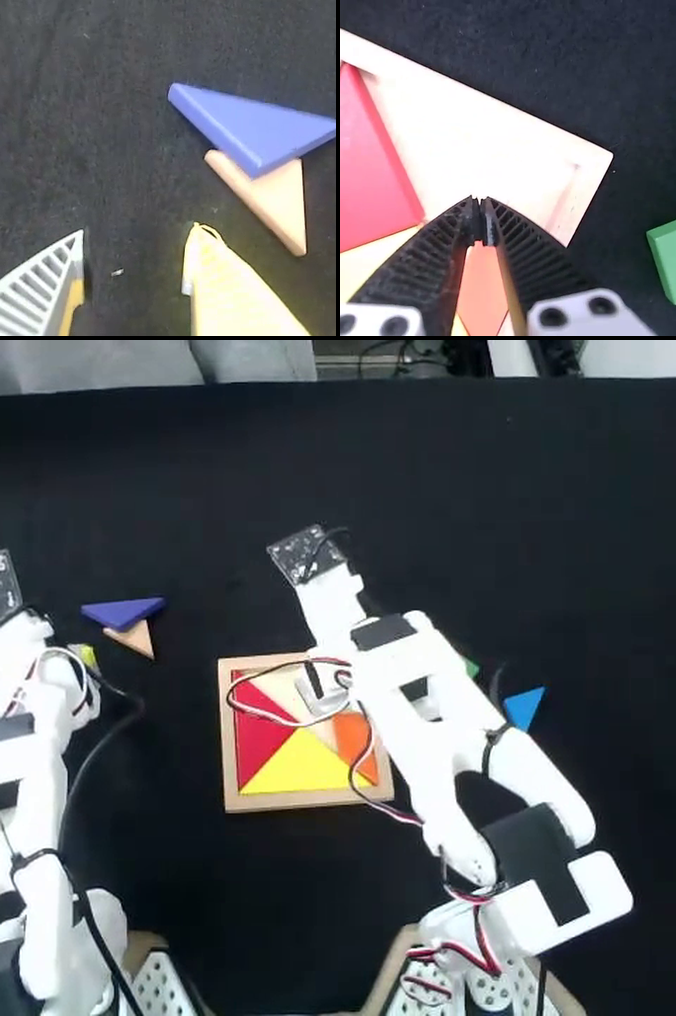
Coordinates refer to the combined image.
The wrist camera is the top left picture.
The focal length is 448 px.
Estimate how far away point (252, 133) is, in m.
0.166
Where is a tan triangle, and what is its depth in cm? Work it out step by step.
Pixel: (271, 202)
Opposite edges: (250, 209), (301, 160)
Apparent span = √((301 − 250)² + (209 − 160)²) = 71 px
Actual span ≈ 2.7 cm
Depth = focal length × actual span ÷ apparent span = 448 × 2.7 ÷ 71 = 17.0 cm
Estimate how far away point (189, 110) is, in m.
0.171
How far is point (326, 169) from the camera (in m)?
0.172
